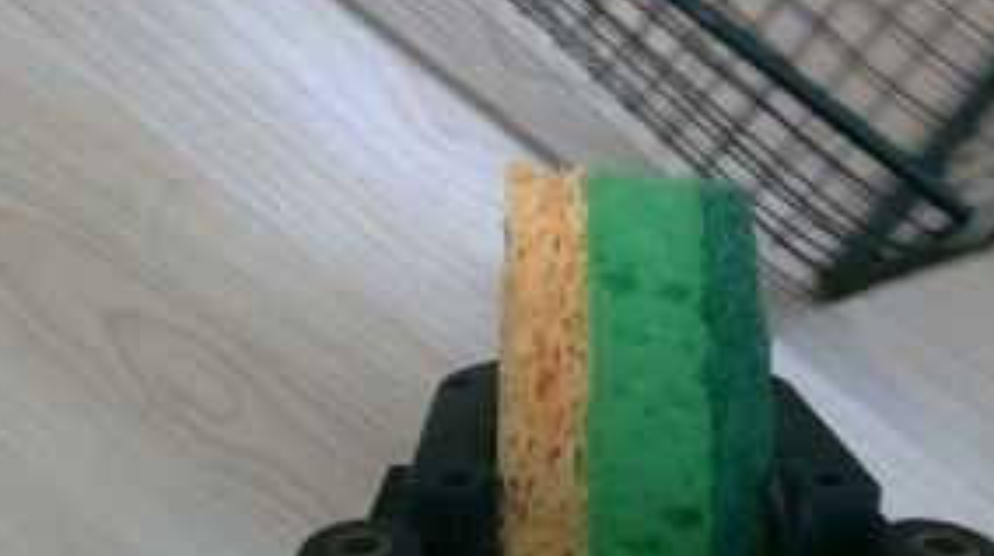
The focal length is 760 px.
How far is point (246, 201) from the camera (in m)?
0.21
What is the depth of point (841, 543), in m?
0.07
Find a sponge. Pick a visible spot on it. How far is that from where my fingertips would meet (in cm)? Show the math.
Where the fingertips would meet: at (604, 417), depth: about 11.2 cm
Sponge: at (635, 386), depth: about 7.6 cm
Forward = object depth - fingertip depth = 7.6 - 11.2 = -3.6 cm
Right of the fingertips: about 0.0 cm
Down from the fingertips: about -0.5 cm
Total distance = sqrt(forward^2 + right^2 + down^2) = sqrt((-3.6)^2 + 0.0^2 + (-0.5)^2) = 3.6 cm
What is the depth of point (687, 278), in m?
0.08
